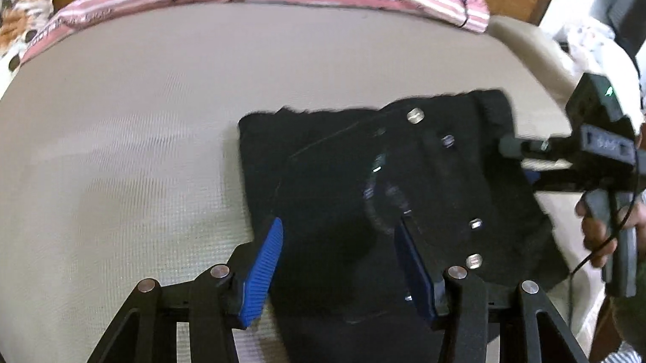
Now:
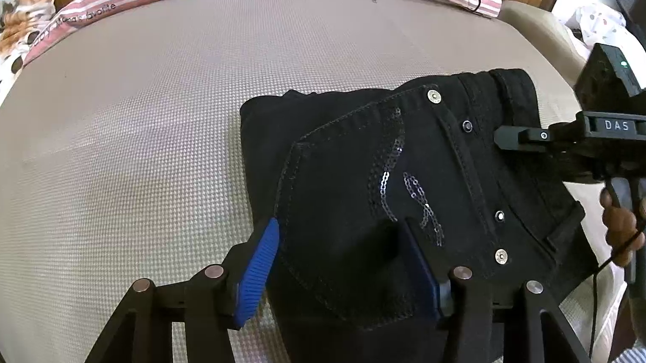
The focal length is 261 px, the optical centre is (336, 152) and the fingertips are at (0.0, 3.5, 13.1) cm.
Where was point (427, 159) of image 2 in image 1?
[409, 172]
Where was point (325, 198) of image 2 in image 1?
[315, 206]
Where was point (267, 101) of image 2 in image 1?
[264, 118]
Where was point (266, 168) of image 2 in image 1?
[263, 179]
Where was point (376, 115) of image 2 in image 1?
[364, 132]
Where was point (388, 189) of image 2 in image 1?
[374, 198]
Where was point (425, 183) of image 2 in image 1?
[407, 193]
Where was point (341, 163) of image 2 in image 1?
[330, 177]
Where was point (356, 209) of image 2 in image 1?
[346, 216]
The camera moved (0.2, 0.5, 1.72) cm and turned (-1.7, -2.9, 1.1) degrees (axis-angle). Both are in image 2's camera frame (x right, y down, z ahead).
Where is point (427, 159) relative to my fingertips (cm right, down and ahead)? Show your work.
Same point in image 1: (409, 172)
Lens distortion: small
Without the rotation = (409, 172) rotated by (1.7, 2.9, -1.1) degrees = (424, 163)
Parallax in y = 163 - 159 = 4 px, too small to triangulate
Depth by eye ≈ 14.1 cm
Right of the camera ≈ 5.1 cm
Down from the camera ≈ 0.4 cm
Offset = (right, down, depth) - fingertips = (5.1, 0.4, 14.1) - (0.0, 3.5, 13.1) = (5.1, -3.1, 1.0) cm
Between the fingers? no
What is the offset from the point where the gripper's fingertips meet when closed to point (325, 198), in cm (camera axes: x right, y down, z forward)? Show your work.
Same point in image 1: (315, 206)
Lens distortion: small
Without the rotation = (315, 206) rotated by (1.7, 2.9, -1.1) degrees = (329, 198)
Parallax in x = 329 - 325 = 4 px, too small to triangulate
Depth by eye ≈ 12.7 cm
Right of the camera = (x - centre x) · depth / focal length = (325 - 336) · 12.7 / 261 = -0.5 cm
Down from the camera = (y - centre y) · depth / focal length = (198 - 152) · 12.7 / 261 = 2.2 cm
Offset = (right, down, depth) - fingertips = (-0.5, 2.2, 12.7) - (0.0, 3.5, 13.1) = (-0.5, -1.3, -0.4) cm
Between the fingers? maybe
